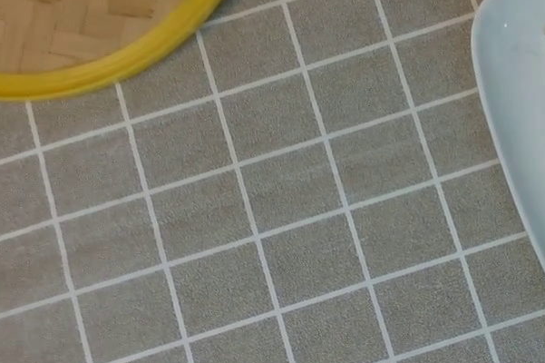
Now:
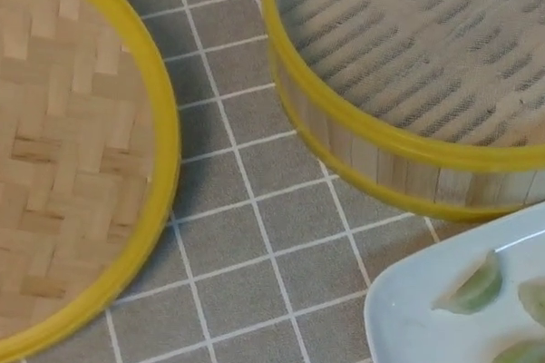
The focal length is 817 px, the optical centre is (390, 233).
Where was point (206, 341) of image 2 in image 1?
[300, 68]
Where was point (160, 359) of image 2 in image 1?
[255, 85]
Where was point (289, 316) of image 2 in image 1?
[388, 42]
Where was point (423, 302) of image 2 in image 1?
[535, 26]
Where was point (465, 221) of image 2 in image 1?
out of view
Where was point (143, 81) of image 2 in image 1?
out of view
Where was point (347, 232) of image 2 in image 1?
out of view
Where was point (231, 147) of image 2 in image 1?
out of view
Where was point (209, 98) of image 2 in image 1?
out of view
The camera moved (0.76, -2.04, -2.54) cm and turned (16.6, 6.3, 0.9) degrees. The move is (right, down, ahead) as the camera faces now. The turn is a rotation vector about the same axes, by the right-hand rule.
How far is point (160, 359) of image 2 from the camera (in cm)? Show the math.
Same point in image 1: (255, 85)
Lens distortion: small
Corrected for the turn = (255, 85) rotated by (-16.6, -6.3, -0.9) degrees = (161, 326)
Disparity in y = 326 - 359 = -33 px
Pixels from centre = 326 - 233 = 93 px
Depth = (focal length × move down - pixels from centre × move ahead) / disparity = (817 × (-2.04) - 93 × (-2.54)) / (-33) = (-1666.68 - (-236.22)) / (-33) = -1430.46 / (-33) = 43.3 cm
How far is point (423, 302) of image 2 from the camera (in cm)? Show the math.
Same point in image 1: (535, 26)
Lens distortion: small
Corrected for the turn = (535, 26) rotated by (-16.6, -6.3, -0.9) degrees = (439, 267)
Disparity in y = 267 - 302 = -35 px
Pixels from centre = 267 - 233 = 34 px
Depth = (focal length × move down - pixels from centre × move ahead) / disparity = (817 × (-2.04) - 34 × (-2.54)) / (-35) = (-1666.68 - (-86.36)) / (-35) = -1580.32 / (-35) = 45.2 cm
